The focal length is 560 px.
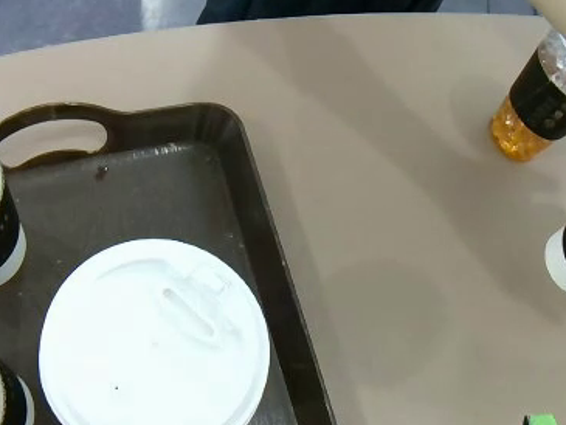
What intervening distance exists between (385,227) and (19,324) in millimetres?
285

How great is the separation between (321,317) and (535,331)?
192mm

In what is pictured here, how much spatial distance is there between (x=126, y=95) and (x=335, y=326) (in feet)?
0.812

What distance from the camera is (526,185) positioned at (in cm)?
49.7

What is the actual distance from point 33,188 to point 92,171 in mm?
46

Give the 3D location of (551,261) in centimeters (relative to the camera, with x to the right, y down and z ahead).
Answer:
(23.5, 3.9, 45.3)

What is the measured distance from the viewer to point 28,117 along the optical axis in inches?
14.83

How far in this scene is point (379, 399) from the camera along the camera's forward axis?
1.271 feet

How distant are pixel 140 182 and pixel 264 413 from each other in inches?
7.48

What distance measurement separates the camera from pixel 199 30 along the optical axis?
0.483 m

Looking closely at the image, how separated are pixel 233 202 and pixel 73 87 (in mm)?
166

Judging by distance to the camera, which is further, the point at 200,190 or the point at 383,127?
the point at 383,127

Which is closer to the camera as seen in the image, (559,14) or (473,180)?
(559,14)

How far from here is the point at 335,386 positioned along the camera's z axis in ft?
1.262

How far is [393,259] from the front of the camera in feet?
1.424

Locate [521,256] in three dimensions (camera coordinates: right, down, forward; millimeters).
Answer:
(210, 36, 464)

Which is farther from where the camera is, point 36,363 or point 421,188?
point 421,188

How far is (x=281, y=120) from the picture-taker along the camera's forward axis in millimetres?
463

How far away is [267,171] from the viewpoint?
0.440 m

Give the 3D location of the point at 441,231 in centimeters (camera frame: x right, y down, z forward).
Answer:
(13.1, 1.5, 45.4)

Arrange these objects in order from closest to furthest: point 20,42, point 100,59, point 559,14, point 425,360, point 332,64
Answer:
point 559,14, point 425,360, point 100,59, point 332,64, point 20,42

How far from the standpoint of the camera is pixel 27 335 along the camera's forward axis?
0.347 metres

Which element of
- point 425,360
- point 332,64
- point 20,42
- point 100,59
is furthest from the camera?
point 20,42
